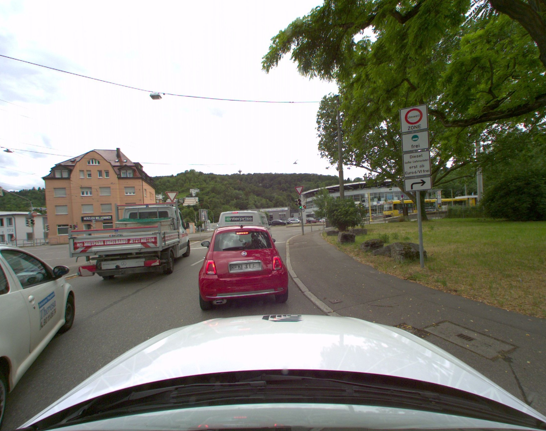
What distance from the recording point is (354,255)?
849cm

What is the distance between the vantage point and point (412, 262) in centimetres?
624

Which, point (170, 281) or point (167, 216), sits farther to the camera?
point (167, 216)

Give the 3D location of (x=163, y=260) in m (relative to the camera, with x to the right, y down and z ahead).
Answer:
(-3.07, 1.25, 6.77)

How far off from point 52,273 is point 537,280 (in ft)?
25.9

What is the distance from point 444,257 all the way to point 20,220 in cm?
7216

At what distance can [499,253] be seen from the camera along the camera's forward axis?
6.33 m

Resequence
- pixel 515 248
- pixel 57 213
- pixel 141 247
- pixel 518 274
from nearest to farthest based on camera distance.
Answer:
1. pixel 518 274
2. pixel 141 247
3. pixel 515 248
4. pixel 57 213

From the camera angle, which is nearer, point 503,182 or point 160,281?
point 160,281

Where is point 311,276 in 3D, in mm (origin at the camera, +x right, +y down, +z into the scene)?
(996, 1544, 5999)

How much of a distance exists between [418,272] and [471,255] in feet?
8.17

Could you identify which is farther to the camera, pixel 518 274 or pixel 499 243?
pixel 499 243

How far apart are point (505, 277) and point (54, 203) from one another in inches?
2328

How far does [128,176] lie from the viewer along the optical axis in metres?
48.0

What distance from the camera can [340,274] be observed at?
6.12 metres

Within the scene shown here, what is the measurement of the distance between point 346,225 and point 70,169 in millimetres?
51997

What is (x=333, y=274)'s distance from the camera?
609cm

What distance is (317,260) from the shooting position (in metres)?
8.11

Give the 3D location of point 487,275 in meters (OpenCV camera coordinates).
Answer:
(4.41, 1.21, 4.78)

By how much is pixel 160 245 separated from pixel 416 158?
22.6ft

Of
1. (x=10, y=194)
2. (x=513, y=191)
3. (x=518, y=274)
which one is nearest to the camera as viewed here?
(x=518, y=274)

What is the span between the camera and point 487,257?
235 inches

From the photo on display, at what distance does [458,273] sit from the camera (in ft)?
16.5
